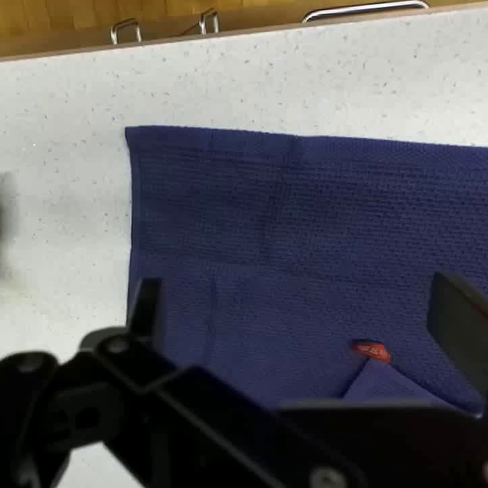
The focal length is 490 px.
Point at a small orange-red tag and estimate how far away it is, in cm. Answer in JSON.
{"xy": [373, 350], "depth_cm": 43.4}
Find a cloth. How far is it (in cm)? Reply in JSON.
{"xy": [297, 231], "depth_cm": 39.3}
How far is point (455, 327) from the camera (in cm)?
14.2
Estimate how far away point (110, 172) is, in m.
0.399
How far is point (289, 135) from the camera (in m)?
0.360
